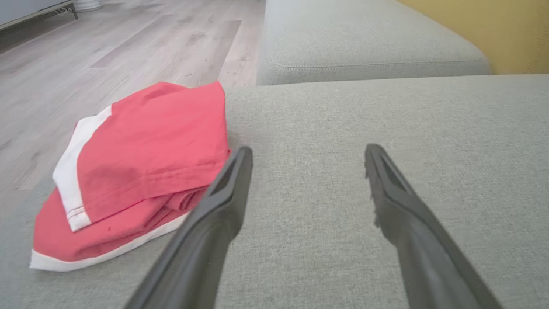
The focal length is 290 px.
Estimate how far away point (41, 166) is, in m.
0.867
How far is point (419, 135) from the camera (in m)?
0.325
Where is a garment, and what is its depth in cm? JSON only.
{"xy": [139, 165], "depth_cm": 23.2}
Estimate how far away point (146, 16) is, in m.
2.542
